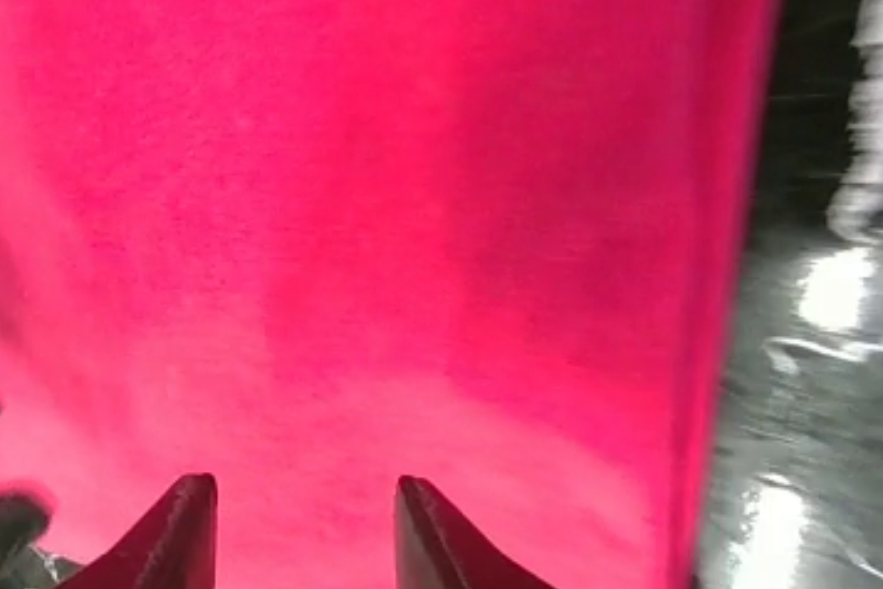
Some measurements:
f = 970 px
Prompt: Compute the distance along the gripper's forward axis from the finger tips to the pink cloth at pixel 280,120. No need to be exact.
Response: 2 in.

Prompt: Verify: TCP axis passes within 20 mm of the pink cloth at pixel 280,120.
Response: No.

